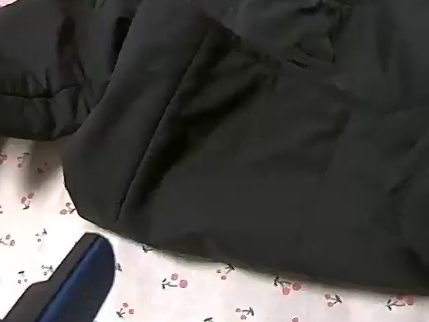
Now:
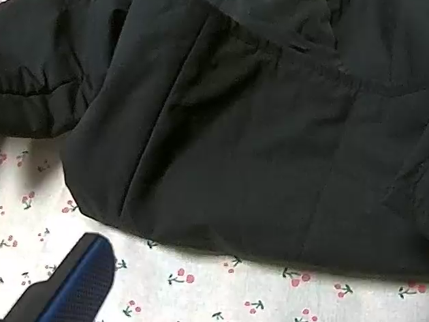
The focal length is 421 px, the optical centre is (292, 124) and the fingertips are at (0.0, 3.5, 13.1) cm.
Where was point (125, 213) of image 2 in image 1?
[122, 218]
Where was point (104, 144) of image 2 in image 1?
[104, 150]
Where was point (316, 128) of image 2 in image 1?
[311, 142]
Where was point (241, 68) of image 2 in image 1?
[240, 81]
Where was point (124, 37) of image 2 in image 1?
[127, 46]
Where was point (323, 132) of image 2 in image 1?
[317, 145]
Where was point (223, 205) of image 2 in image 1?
[217, 214]
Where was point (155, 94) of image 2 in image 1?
[155, 104]
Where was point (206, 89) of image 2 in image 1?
[206, 100]
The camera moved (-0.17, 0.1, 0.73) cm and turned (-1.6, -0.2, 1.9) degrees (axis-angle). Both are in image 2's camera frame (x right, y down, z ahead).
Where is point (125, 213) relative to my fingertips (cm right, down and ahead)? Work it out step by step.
Match in image 1: (122, 218)
Lens distortion: too large to triangulate
Depth by eye: about 25.3 cm
Right of the camera: about -10.8 cm
Down from the camera: about 5.8 cm
From the fingertips = (right, down, depth) - fingertips = (-10.8, 5.8, 25.3) - (0.0, 3.5, 13.1) = (-10.8, 2.3, 12.2) cm
Is that point where the fingertips would close? no
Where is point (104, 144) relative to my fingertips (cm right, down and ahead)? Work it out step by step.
Match in image 1: (104, 150)
Lens distortion: too large to triangulate
Depth by eye: about 25.2 cm
Right of the camera: about -12.1 cm
Down from the camera: about 1.3 cm
From the fingertips = (right, down, depth) - fingertips = (-12.1, 1.3, 25.2) - (0.0, 3.5, 13.1) = (-12.1, -2.2, 12.1) cm
Is that point where the fingertips would close? no
